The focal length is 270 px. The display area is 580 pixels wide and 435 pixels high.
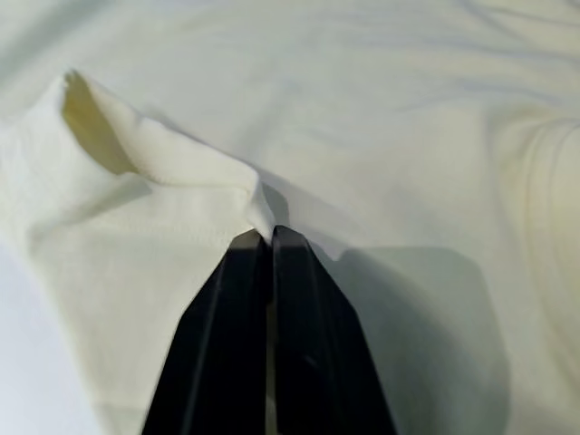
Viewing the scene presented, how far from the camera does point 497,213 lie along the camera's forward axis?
0.332 ft

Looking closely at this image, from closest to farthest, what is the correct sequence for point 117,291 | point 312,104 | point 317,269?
point 317,269 < point 117,291 < point 312,104

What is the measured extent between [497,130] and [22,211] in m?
0.196

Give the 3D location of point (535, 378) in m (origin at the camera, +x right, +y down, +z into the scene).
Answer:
(0.072, 0.043, 0.079)

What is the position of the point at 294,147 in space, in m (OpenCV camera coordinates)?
(0.003, -0.036, 0.118)

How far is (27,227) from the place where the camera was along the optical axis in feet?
0.342

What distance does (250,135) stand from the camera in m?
0.122

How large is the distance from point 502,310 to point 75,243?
0.491 ft

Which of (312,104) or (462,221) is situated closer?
(462,221)

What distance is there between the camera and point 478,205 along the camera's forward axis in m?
0.103

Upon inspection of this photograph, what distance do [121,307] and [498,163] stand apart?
15.0 cm

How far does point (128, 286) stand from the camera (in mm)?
96

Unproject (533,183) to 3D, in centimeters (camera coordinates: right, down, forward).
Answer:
(9.2, -1.7, 10.2)

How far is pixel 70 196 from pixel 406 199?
0.128 metres

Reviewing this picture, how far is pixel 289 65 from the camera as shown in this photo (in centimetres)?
15.6

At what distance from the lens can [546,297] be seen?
87 millimetres

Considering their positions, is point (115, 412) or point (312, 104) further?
point (312, 104)

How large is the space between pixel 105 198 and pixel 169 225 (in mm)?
26

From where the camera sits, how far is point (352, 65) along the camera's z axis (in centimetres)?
15.6

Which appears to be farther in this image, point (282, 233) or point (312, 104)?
point (312, 104)

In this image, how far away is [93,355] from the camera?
8.7 cm

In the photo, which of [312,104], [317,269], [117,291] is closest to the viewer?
[317,269]

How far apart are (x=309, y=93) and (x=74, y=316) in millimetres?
140
